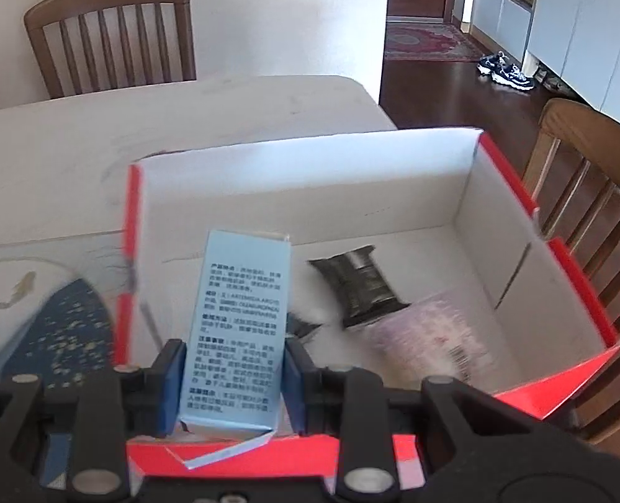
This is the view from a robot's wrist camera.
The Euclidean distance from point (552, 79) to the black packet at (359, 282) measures 2.481 m.
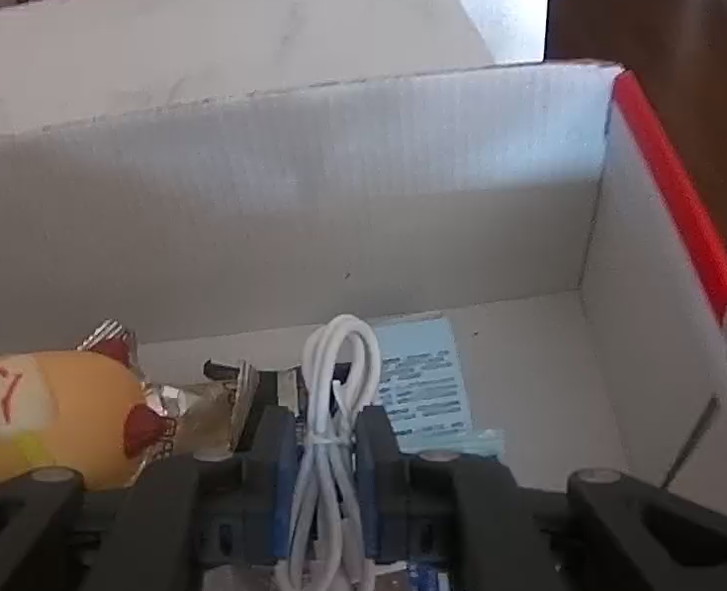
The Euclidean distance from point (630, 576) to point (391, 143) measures 0.181 m.
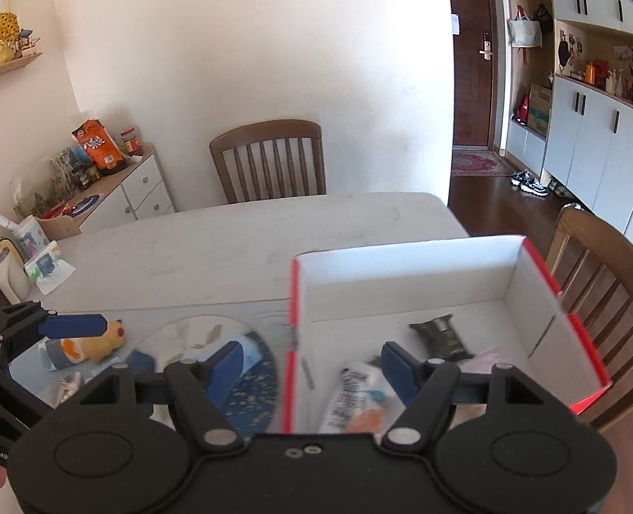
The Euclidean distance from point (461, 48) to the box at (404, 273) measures 2.899 m.
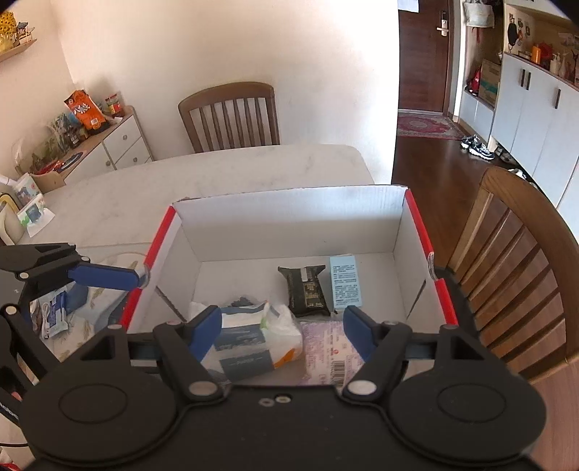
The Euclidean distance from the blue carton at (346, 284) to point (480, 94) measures 2.666 m.
